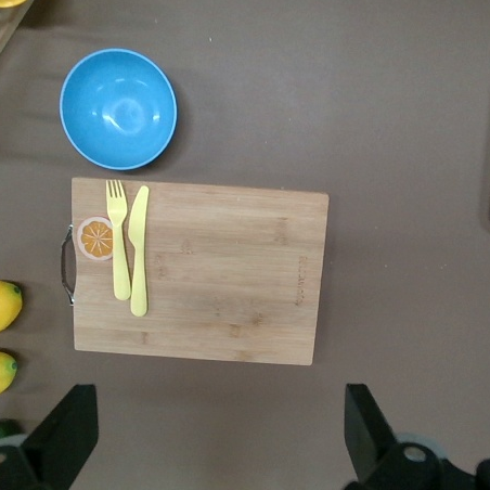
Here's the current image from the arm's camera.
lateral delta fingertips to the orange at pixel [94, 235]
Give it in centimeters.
18.8 centimeters to the left
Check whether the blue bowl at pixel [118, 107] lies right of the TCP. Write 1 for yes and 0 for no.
0
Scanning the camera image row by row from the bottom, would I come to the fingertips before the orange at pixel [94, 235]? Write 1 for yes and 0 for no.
1
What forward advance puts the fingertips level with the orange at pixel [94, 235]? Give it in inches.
15.0 inches
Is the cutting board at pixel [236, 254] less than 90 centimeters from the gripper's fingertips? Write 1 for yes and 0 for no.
1
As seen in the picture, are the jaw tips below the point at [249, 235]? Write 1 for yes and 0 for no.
1
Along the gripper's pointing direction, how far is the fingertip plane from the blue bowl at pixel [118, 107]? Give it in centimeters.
36.5 centimeters
